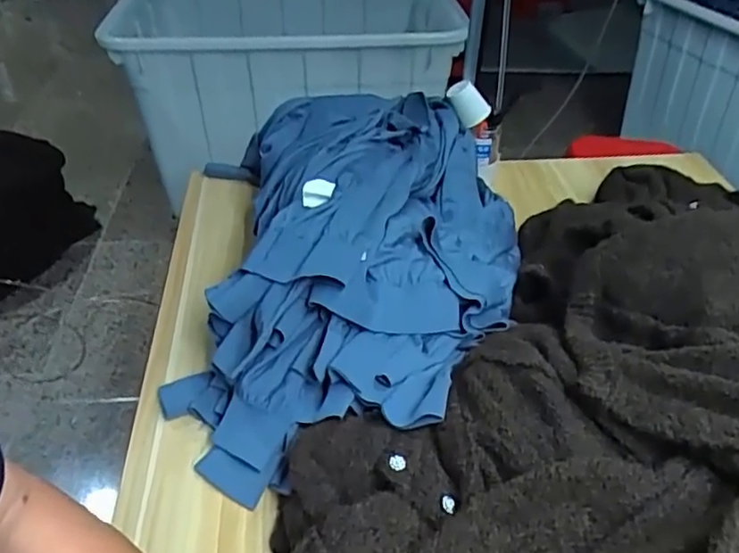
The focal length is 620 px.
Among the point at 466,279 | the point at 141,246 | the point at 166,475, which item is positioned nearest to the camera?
the point at 166,475

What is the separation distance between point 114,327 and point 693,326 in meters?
1.595

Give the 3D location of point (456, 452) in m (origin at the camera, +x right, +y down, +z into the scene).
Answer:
(0.079, 0.159, 0.556)

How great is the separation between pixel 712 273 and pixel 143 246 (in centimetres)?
177.1

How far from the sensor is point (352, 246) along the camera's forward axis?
2.318 feet

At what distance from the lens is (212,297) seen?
70.8cm

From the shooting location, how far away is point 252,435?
2.159 feet

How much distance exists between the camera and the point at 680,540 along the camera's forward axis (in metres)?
0.434

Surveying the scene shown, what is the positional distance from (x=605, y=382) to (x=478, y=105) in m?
0.631

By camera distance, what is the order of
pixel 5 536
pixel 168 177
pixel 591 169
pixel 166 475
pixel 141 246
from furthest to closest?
1. pixel 141 246
2. pixel 168 177
3. pixel 591 169
4. pixel 166 475
5. pixel 5 536

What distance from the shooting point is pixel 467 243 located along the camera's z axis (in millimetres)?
834

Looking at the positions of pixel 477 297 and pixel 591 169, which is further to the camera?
pixel 591 169

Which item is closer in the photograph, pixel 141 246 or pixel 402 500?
pixel 402 500

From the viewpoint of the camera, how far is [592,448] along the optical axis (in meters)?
0.527

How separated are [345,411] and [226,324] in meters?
0.175

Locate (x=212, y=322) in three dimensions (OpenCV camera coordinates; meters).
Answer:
(-0.183, 0.054, 0.719)

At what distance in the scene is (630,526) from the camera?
465mm

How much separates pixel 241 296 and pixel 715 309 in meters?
0.481

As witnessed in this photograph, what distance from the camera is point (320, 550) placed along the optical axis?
52.2 cm

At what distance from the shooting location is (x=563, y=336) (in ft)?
2.154

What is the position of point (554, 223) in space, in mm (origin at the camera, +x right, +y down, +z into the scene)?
(276, -79, 917)

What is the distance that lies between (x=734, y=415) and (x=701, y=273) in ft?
0.501

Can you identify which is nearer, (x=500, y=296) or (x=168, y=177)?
(x=500, y=296)
